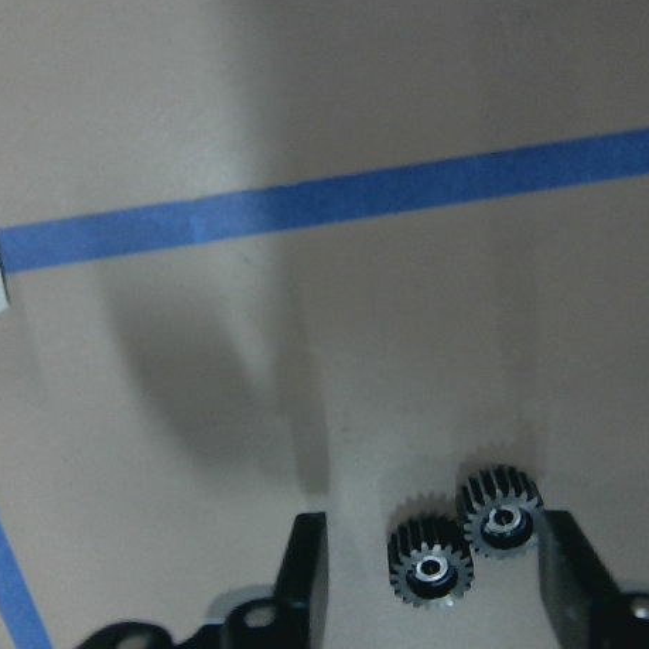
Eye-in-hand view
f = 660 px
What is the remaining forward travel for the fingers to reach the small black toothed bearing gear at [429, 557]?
Around 0.6 centimeters.
